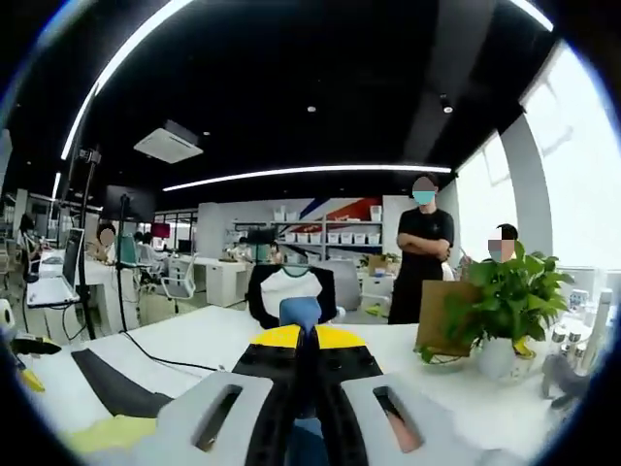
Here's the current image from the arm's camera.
Q: In this image, is the surface at column 229, row 210 over 300 cm away from the camera?
A: yes
Q: Give the 3D distance separating the surface at column 229, row 210 and the surface at column 353, row 343. Answer in centimeters. No need to be exact. Tell me briefly.
A: Close to 638 cm.
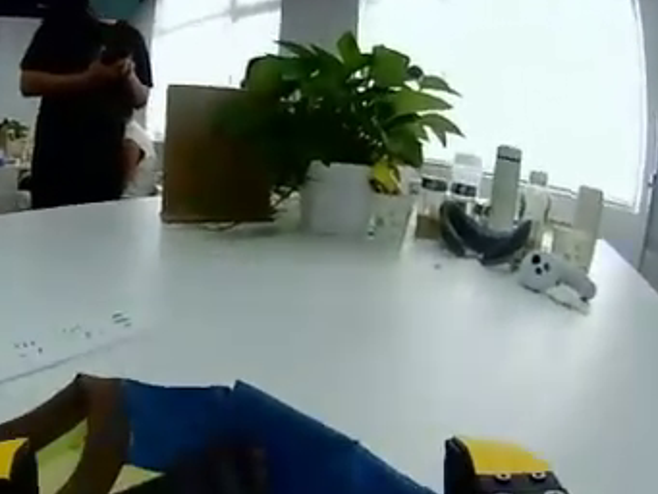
Q: In this image, is the surface at column 280, row 0 over 500 cm away from the camera?
A: no
Q: Give the 3D distance separating the surface at column 209, row 336 and the surface at column 427, row 114. Answer in centimeters. No need to be exact. Tell me briefly.
A: Close to 56 cm.
